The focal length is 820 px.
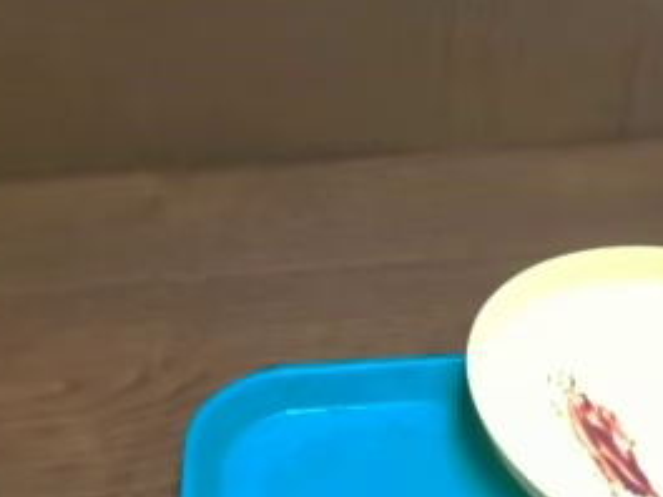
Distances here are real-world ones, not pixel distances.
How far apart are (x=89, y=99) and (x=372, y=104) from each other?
208mm

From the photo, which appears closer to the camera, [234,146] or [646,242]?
[646,242]

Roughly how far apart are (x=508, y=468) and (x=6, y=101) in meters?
0.45

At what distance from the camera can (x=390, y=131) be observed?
623 mm

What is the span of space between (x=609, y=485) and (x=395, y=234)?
233 millimetres

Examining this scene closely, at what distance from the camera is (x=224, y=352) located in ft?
1.34

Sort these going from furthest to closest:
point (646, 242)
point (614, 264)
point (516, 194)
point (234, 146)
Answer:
point (234, 146) > point (516, 194) > point (646, 242) > point (614, 264)

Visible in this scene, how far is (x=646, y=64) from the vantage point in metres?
0.62

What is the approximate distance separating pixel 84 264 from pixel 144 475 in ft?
0.64

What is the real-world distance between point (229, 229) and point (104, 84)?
156 millimetres

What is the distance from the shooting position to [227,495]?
321mm

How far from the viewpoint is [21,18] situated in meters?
0.56

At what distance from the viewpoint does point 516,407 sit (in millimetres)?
341

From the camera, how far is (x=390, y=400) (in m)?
0.37

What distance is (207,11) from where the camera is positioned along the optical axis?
565mm

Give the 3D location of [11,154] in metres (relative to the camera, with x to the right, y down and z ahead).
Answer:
(-0.243, -0.071, 0.606)

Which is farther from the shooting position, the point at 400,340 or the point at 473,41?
the point at 473,41

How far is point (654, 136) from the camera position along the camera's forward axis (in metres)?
0.65

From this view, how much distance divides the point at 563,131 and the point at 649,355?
298 millimetres

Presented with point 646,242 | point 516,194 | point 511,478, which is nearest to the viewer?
point 511,478

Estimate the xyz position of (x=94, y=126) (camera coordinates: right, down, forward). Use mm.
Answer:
(-177, -90, 601)

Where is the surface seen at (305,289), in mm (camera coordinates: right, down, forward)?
(-16, 24, 460)

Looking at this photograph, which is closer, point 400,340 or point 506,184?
point 400,340
